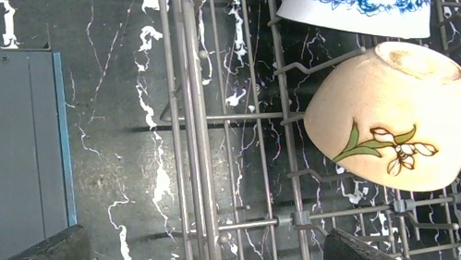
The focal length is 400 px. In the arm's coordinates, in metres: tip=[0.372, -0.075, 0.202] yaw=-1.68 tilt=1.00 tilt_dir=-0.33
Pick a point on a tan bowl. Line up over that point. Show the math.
Tan bowl: pixel (391, 112)
Where the gripper would land: (136, 228)
Gap right in the image: about 0.133 m
Gap up in the image: about 0.071 m
Image right, in the arm's axes = (cos(yaw), sin(yaw)) = (cos(-1.68), sin(-1.68)) = (-0.109, -0.994)
Image up, in the arm's axes = (-sin(yaw), cos(yaw)) = (0.994, -0.109)
Move = gap right * image right + gap up * image up = 0.133 * (-0.109, -0.994) + 0.071 * (0.994, -0.109) = (0.056, -0.140) m
Target = tip + move = (0.372, -0.075) + (0.056, -0.140) = (0.428, -0.215) m
Distance to move = sqrt(0.056^2 + (-0.140)^2) = 0.151 m
Lined up before moving (within 0.02 m)? 0.151 >= 0.02, so no
